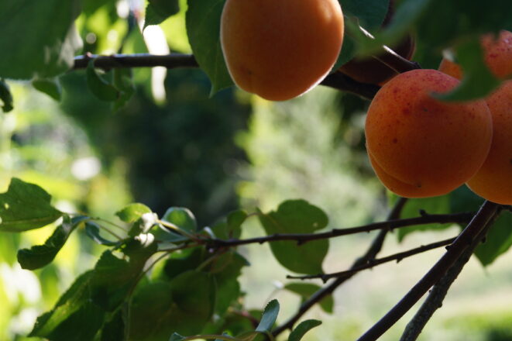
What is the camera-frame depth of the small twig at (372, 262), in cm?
47.5
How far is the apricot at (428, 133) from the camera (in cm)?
43.0
